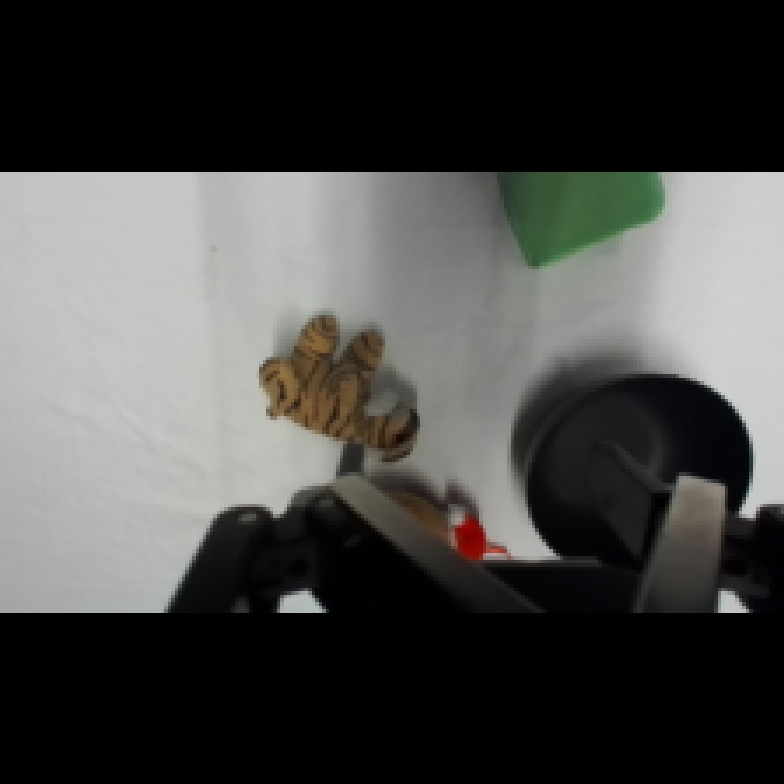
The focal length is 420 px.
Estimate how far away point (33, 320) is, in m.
0.38
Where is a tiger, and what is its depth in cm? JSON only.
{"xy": [337, 393], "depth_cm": 32.0}
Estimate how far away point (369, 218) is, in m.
0.35
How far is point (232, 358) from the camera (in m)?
0.38
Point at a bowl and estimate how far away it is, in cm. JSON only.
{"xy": [589, 428], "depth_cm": 38.3}
